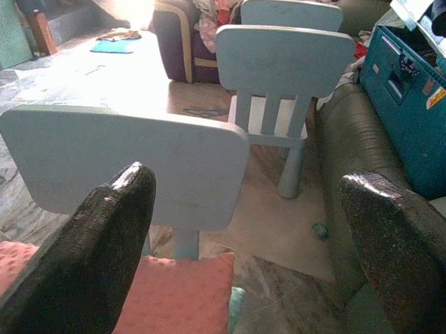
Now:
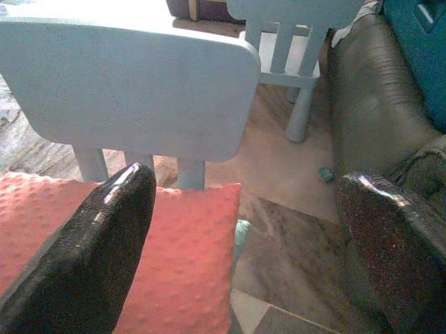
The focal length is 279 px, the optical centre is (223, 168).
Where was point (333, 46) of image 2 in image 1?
[318, 109]
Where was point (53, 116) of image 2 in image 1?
[54, 189]
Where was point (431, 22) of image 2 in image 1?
[401, 97]
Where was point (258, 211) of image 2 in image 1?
[254, 271]
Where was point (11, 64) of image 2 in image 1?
[21, 144]
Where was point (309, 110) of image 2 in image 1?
[299, 167]
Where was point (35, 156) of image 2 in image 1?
[28, 216]
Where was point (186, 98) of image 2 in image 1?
[181, 174]
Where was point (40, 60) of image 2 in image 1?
[48, 142]
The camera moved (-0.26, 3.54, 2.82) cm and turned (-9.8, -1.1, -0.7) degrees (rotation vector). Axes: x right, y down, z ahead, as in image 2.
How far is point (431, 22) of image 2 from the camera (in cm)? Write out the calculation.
Match in image 1: (401, 97)
Lens distortion: small
Without the rotation = (401, 97) rotated by (9.8, 1.1, 0.7) degrees = (421, 44)
Disparity in y = 44 − 22 = 22 px
Pixels from centre = 44 − 168 = -124 px
Depth = (focal length × move down − pixels from centre × move ahead) / disparity = (279 × 3.54 − (-124) × 2.82) / 22 = (987.66 − (-349.68)) / 22 = 1337.34 / 22 = 60.8 cm
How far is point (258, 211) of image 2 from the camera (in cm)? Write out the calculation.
Match in image 1: (254, 271)
Lens distortion: small
Without the rotation = (254, 271) rotated by (9.8, 1.1, 0.7) degrees = (257, 220)
Disparity in y = 220 − 211 = 9 px, too small to triangulate
Depth ≈ 95.4 cm
